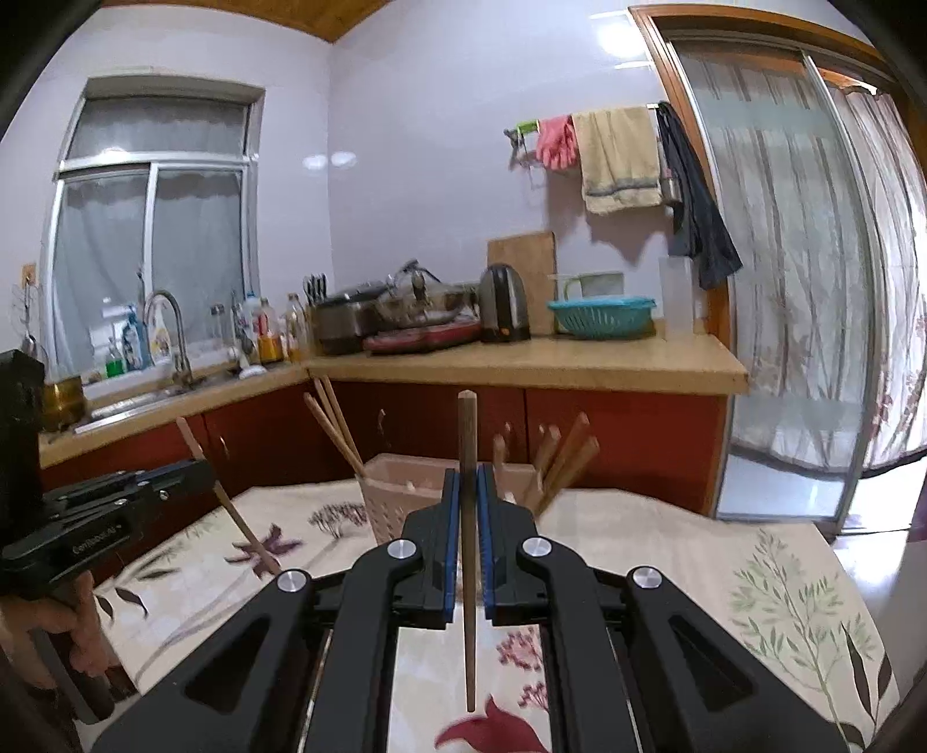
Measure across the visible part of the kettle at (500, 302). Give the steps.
Real span ≈ 13.4 cm
Opposite edges: (479, 304), (526, 300)
Apparent span = √((526 − 479)² + (304 − 300)²) = 47 px
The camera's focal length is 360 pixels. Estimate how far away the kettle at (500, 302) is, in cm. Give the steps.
Distance = focal length × real span ÷ apparent span = 360 × 13.4 ÷ 47 = 102.6 cm
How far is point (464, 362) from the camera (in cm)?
75.9
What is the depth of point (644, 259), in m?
0.957
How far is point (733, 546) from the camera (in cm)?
32.6
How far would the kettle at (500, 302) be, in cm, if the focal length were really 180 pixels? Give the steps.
Distance = focal length × real span ÷ apparent span = 180 × 13.4 ÷ 47 = 51.3 cm
